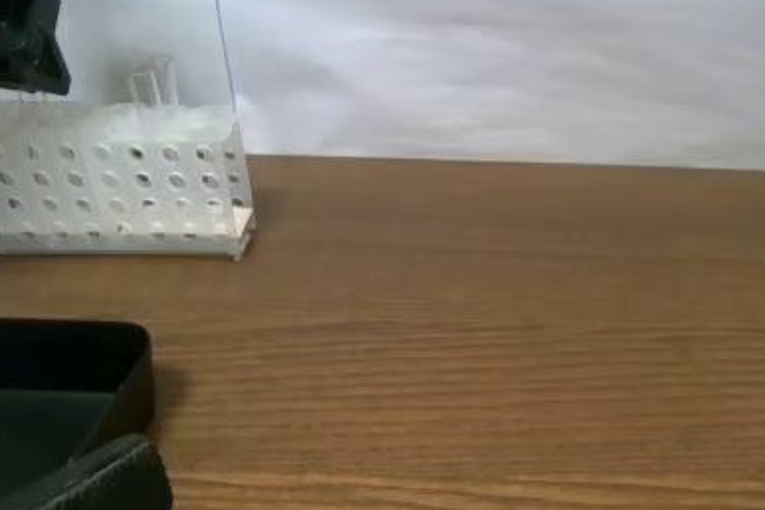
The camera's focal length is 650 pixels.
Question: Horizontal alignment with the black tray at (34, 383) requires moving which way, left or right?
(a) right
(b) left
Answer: b

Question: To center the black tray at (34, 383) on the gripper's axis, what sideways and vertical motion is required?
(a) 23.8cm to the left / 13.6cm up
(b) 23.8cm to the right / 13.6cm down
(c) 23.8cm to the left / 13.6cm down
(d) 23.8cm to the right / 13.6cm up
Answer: c

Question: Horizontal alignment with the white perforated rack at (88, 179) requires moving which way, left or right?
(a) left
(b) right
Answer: a

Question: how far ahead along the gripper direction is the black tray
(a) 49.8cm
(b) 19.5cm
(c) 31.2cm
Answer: b

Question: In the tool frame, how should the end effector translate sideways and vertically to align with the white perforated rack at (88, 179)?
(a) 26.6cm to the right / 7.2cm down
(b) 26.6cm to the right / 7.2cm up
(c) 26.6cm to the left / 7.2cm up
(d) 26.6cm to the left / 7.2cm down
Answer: d

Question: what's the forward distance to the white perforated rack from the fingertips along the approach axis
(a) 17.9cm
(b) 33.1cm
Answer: b

